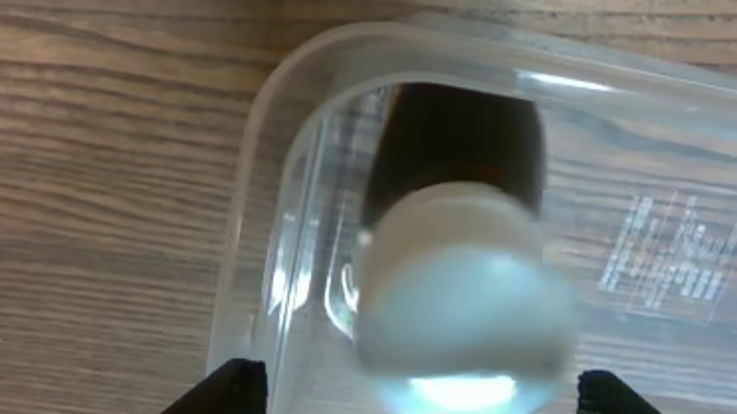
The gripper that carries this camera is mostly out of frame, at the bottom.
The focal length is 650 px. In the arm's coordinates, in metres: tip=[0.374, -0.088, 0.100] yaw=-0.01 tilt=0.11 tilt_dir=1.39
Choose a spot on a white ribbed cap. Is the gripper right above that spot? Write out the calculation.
White ribbed cap: at (444, 381)
Spot straight below the gripper: (411, 159)
Gap right in the picture: about 0.007 m
Gap up in the picture: about -0.022 m
Picture right, in the arm's axes = (cos(yaw), sin(yaw)) = (cos(-0.01), sin(-0.01)) = (1.000, -0.010)
Picture up, in the arm's axes = (-sin(yaw), cos(yaw)) = (0.010, 1.000)
Move = gap right * picture right + gap up * picture up = 0.007 * (1.000, -0.010) + (-0.022) * (0.010, 1.000) = (0.007, -0.022) m
Goal = tip + move = (0.374, -0.088) + (0.007, -0.022) = (0.381, -0.110) m
Distance to move = sqrt(0.007^2 + (-0.022)^2) = 0.023 m
Lined up (within 0.02 m)? 0.023 >= 0.02, so no
